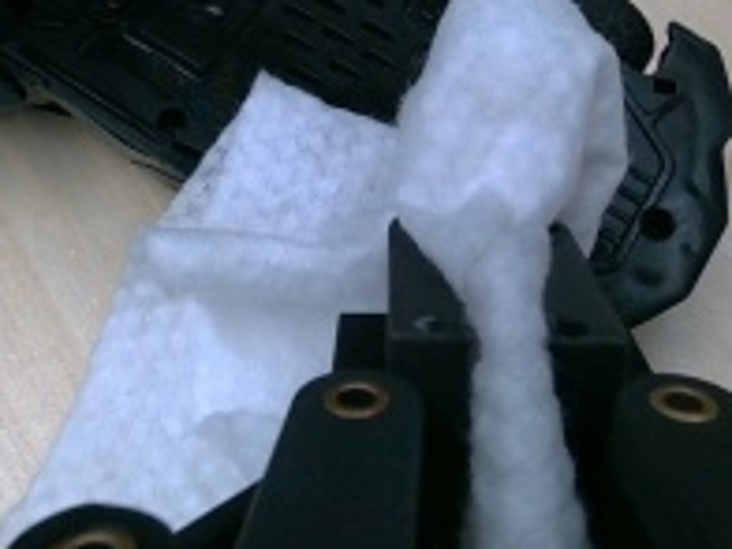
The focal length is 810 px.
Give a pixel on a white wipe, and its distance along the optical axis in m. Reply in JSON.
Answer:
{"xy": [498, 154], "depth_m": 0.084}

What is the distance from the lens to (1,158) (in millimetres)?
161

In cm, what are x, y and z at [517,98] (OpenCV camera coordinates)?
(1.6, -1.9, 8.4)

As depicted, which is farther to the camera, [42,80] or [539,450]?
[42,80]

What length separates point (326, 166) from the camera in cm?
10.0

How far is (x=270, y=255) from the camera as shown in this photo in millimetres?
96

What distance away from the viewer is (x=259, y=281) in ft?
0.314

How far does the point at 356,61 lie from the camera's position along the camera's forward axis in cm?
11.5

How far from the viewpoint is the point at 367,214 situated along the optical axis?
0.314 ft

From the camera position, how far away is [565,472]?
0.071m

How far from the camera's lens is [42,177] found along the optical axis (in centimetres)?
15.9

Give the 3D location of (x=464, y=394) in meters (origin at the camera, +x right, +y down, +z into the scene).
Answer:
(0.009, 0.010, 0.073)

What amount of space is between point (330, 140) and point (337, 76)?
0.052 ft

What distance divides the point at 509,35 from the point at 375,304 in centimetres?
3.3

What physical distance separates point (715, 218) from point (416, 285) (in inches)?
2.30

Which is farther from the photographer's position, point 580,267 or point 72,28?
point 72,28
